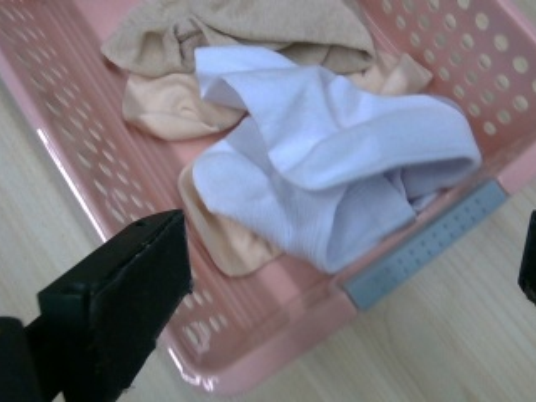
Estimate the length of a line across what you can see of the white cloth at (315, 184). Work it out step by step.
True span ~ 10.7 cm
Opposite edges: (296, 255), (345, 80)
Span in the image = sqrt((345 - 296)**2 + (255 - 80)**2) = 182 px
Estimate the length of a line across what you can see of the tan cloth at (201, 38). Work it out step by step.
True span ~ 16.8 cm
Opposite edges: (109, 38), (371, 38)
Span in the image = 371 - 109 = 262 px
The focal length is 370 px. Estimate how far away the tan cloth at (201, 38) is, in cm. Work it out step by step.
Distance = focal length * true span / span in the image = 370 * 16.8 / 262 = 23.7 cm
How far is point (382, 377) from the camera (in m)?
0.21
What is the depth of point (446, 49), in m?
0.22
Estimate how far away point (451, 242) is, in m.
0.15
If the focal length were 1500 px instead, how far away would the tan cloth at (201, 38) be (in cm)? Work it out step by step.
Distance = focal length * true span / span in the image = 1500 * 16.8 / 262 = 96.2 cm
